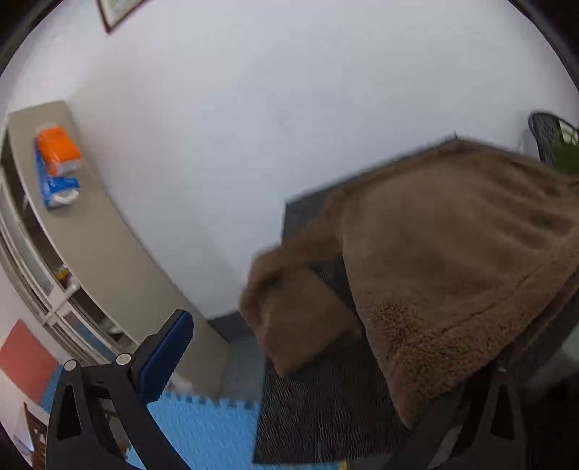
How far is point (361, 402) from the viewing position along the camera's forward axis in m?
0.158

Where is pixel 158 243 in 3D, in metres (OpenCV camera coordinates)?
(-0.628, -0.005, 0.953)

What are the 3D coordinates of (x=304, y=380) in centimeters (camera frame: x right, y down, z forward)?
(1.7, 14.2, 20.1)

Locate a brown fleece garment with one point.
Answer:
[452, 260]

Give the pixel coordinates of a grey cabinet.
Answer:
[94, 246]

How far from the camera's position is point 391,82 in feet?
2.018

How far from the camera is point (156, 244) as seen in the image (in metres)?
0.957

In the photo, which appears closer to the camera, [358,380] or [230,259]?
[358,380]

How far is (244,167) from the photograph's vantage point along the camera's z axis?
801 millimetres

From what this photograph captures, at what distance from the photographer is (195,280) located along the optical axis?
3.463ft

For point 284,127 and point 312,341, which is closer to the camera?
point 312,341

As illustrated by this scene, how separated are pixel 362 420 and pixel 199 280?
105.3 cm

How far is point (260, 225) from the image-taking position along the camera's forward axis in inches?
36.17

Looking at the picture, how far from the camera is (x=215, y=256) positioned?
989 millimetres

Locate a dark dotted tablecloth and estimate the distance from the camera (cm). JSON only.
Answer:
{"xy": [325, 404], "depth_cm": 16.9}

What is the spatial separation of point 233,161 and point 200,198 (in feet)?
0.693

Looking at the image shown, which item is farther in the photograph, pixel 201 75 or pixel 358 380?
pixel 201 75

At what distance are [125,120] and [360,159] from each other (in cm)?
102.9

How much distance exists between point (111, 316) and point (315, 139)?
3.533 feet

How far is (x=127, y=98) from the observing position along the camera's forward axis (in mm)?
624
